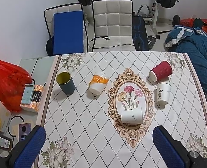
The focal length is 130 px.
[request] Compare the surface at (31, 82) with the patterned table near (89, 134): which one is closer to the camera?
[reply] the patterned table near (89, 134)
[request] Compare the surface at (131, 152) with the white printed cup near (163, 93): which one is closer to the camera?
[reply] the surface at (131, 152)
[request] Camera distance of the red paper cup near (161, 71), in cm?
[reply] 63.3 centimeters
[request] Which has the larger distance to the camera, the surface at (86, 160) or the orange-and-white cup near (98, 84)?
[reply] the orange-and-white cup near (98, 84)
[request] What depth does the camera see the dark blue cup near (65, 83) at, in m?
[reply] 0.625 meters
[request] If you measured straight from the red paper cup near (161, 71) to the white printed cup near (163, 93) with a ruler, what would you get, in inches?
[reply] 4.9 inches
